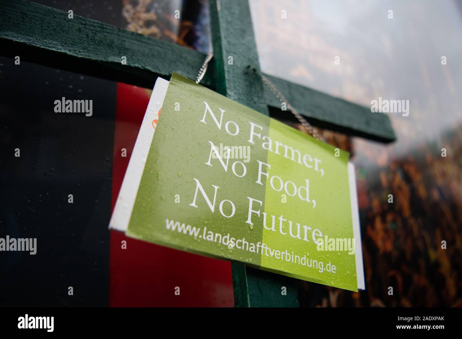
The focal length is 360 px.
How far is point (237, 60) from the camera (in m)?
0.35
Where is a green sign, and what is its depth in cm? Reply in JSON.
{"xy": [240, 188], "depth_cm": 28.1}
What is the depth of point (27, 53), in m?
0.30
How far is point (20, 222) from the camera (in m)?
0.33
